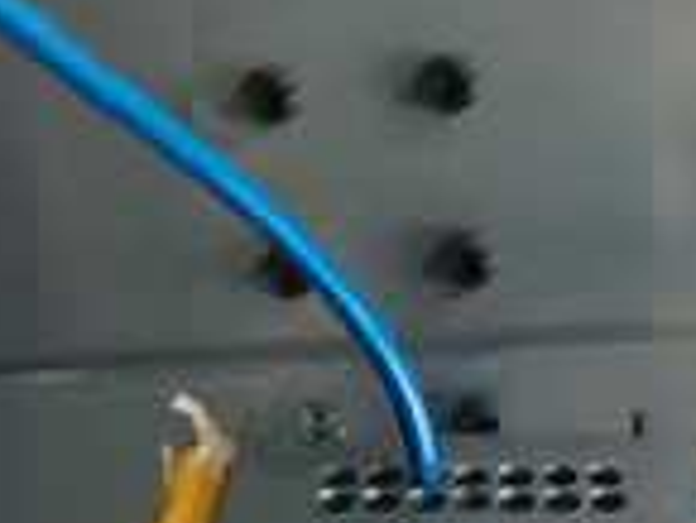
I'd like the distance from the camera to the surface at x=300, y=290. 24.9 centimeters
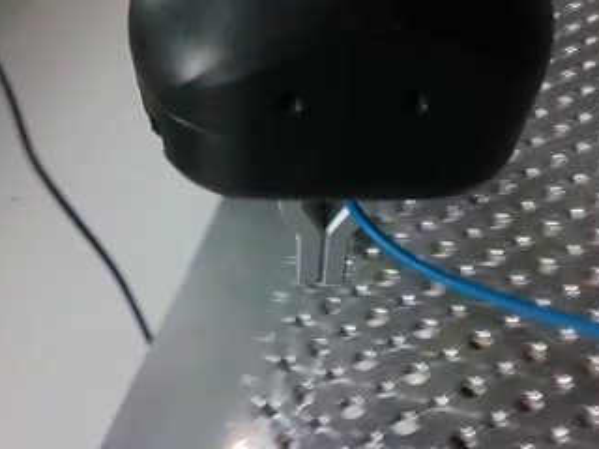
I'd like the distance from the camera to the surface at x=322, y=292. 24.9 centimeters
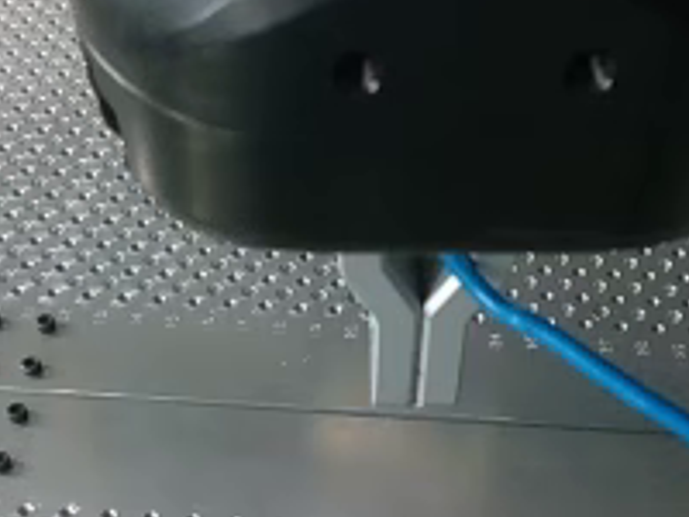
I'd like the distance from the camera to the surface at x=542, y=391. 55.0 centimeters
